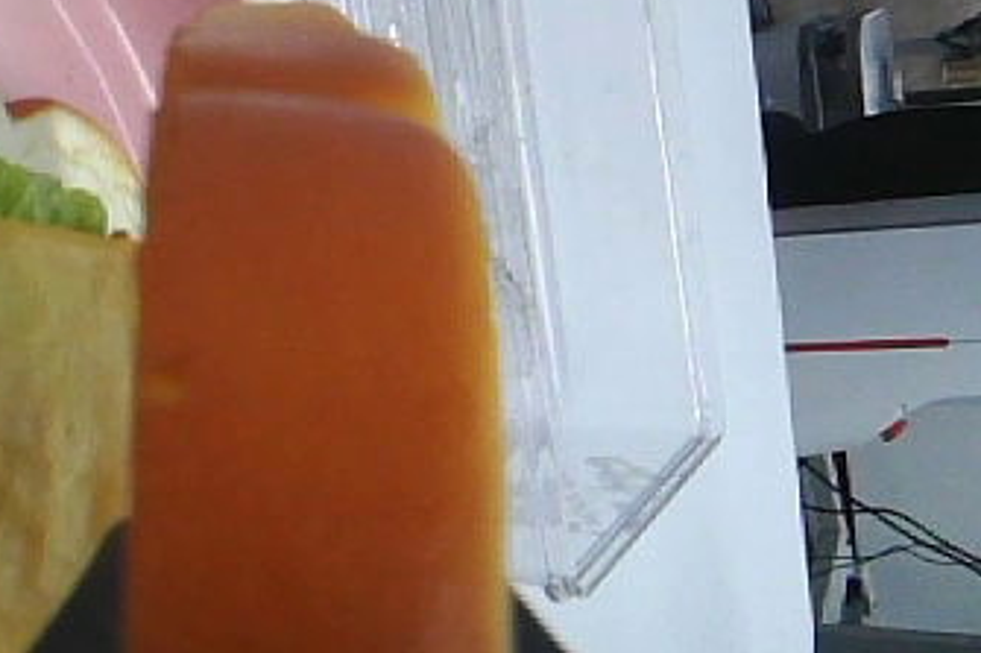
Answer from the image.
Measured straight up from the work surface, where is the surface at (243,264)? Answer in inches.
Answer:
5.5 inches.
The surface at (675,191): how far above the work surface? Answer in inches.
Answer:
1.8 inches.
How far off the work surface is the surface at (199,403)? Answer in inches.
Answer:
5.4 inches.
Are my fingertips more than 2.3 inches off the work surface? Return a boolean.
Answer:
True.
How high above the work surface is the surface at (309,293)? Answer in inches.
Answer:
5.6 inches.
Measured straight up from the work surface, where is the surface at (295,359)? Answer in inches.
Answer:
5.6 inches.
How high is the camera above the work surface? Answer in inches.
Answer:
7.1 inches.
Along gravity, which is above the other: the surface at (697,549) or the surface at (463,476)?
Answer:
The surface at (463,476).
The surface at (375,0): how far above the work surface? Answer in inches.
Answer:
0.0 inches.
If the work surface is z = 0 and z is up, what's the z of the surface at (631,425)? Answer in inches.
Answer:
1.1 inches.
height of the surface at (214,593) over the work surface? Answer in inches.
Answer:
5.5 inches.
